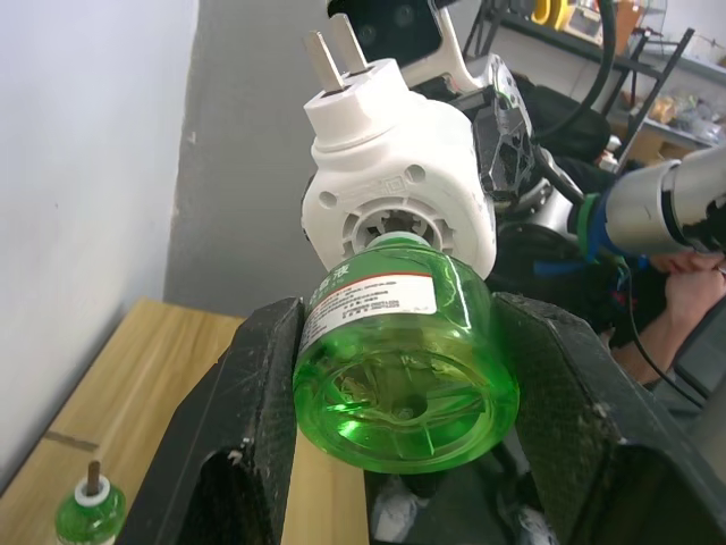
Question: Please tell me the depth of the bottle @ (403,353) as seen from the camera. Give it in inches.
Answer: 3.1 in

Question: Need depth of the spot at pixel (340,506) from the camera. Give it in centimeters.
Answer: 40.9 cm

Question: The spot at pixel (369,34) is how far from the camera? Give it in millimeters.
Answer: 180 mm

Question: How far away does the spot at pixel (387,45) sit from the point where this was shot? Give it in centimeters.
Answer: 18.3 cm

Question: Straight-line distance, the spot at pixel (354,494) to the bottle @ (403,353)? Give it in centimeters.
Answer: 39.7 cm

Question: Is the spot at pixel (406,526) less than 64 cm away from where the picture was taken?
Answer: no

